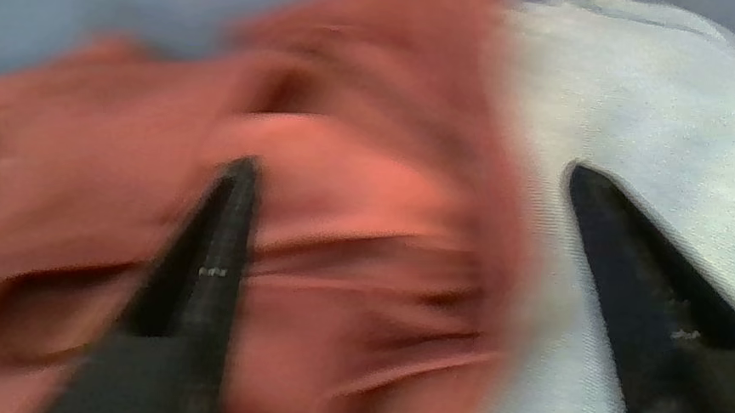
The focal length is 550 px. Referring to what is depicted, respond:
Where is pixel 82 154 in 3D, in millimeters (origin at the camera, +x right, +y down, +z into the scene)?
(-119, -22, 228)

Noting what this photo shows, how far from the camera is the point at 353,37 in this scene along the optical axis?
236mm

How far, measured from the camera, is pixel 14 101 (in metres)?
0.250

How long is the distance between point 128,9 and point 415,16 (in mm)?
163

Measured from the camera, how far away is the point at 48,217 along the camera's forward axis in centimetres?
22.7

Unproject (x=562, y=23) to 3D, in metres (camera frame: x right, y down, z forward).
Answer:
(0.095, -0.089, 0.261)

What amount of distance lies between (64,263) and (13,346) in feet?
0.135

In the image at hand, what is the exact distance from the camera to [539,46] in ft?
0.847

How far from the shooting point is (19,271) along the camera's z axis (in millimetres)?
223

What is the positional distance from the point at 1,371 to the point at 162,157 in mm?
107

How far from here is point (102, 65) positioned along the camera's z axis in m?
0.271

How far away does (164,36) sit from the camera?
0.298m

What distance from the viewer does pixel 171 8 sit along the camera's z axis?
293 mm

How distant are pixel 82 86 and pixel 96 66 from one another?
1.4 centimetres

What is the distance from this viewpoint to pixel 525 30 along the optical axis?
0.264 m

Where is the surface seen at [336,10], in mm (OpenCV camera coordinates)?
(-14, -88, 241)

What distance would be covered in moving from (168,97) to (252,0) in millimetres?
97
